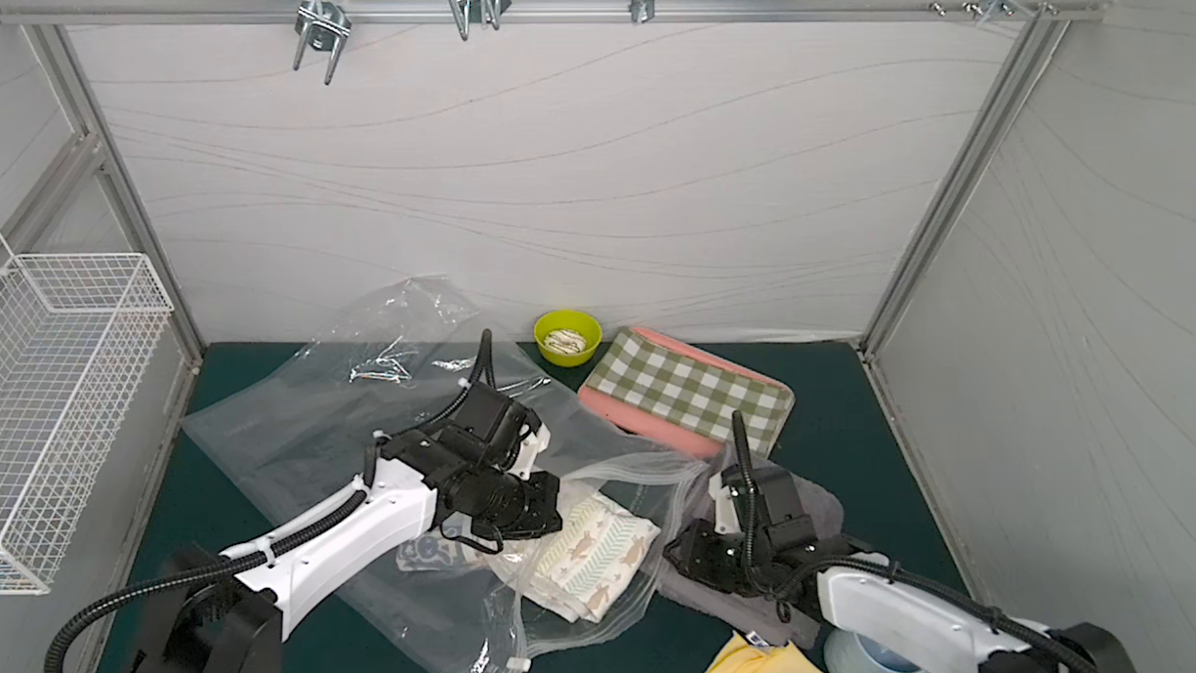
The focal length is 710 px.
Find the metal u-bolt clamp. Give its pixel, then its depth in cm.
(320, 22), 80.2 cm
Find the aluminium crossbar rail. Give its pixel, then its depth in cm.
(13, 3), 78.4 cm
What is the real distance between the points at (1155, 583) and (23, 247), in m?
1.251
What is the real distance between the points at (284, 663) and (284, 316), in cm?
83.9
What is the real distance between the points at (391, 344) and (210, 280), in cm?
30.7
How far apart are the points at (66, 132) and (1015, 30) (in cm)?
120.5
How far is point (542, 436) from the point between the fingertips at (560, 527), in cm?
11.4
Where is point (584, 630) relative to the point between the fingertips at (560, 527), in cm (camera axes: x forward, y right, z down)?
5.5, 3.4, 13.9
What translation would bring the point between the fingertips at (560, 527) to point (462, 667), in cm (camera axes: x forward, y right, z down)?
-1.1, -11.7, 16.2
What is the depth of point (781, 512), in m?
0.718
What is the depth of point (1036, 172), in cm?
90.4
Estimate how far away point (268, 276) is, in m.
1.146
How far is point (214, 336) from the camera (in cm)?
125.6
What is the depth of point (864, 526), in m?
1.021
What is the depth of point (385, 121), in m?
0.957
